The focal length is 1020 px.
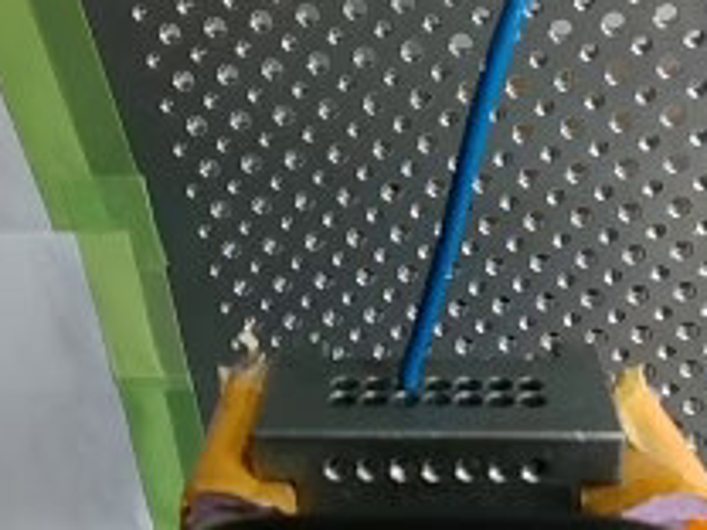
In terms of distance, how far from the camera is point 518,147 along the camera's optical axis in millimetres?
423

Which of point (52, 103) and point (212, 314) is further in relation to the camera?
point (212, 314)

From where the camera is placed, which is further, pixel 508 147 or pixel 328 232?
pixel 328 232

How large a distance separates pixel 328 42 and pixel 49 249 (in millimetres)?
175

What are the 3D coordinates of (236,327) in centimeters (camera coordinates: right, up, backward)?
(-5.6, -3.0, -49.4)

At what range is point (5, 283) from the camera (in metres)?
0.51

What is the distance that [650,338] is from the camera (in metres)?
0.45

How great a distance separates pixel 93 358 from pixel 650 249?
0.28 meters

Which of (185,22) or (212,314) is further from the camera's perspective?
(212,314)

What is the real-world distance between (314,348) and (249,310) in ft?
0.12

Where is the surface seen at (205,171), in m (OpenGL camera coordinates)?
(-0.066, 0.042, -0.461)

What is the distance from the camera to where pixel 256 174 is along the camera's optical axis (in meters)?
0.45

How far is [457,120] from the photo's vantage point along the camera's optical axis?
1.389 feet

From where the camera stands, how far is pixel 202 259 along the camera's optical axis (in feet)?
1.57

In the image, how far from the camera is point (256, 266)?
47.9 centimetres

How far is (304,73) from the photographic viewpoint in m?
0.43

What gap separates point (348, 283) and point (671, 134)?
6.20 inches
